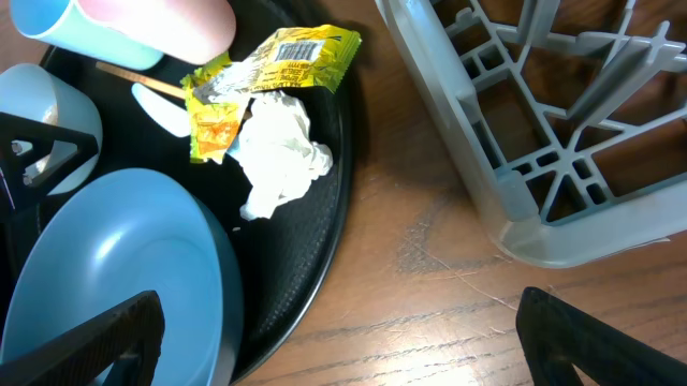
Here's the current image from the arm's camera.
Q: Looking at the image, is the blue plate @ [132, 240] situated on the gripper's left or right?
A: left
Q: Along the approach axis only, how far from the fingertips to the blue plate?
A: ~16.4 cm
